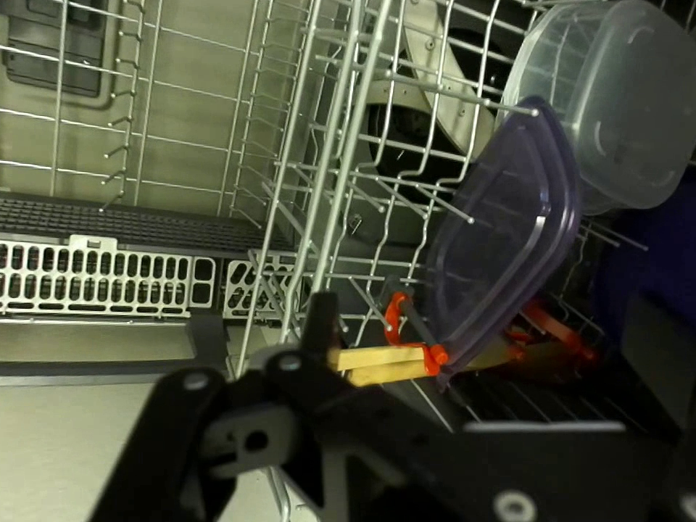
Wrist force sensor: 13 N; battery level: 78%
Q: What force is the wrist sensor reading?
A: The wrist force sensor reads 13 N.
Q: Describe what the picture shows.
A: A black robot gripper reaches over dishwasher racks holding clear plastic containers and a purple translucent lid, with yellow and orange gripper fingers near the lid.
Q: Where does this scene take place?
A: It is inside an open dishwasher with wire racks.
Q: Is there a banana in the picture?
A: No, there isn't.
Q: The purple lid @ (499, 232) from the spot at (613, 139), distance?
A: As the crow flies, the purple lid @ (499, 232) to the spot at (613, 139) is 12.2 cm.
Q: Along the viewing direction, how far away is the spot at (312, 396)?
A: Along the camera's viewing axis, the spot at (312, 396) is 10.4 cm out.
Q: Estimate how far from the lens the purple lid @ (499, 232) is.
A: The camera sees the purple lid @ (499, 232) at a depth of 35.9 cm.
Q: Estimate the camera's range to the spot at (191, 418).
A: The spot at (191, 418) is at a depth of 9.8 cm.
